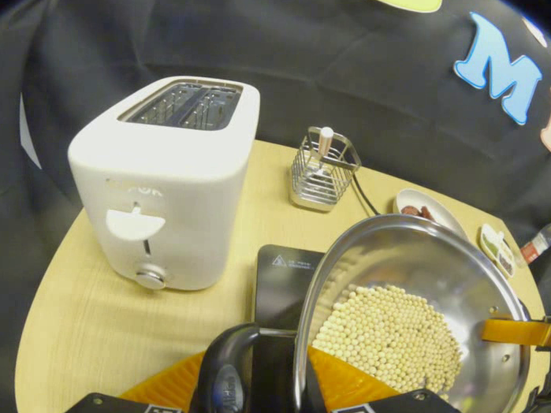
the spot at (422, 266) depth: 0.216 meters
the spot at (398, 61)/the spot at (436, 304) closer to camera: the spot at (436, 304)
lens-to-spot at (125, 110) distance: 0.163 meters
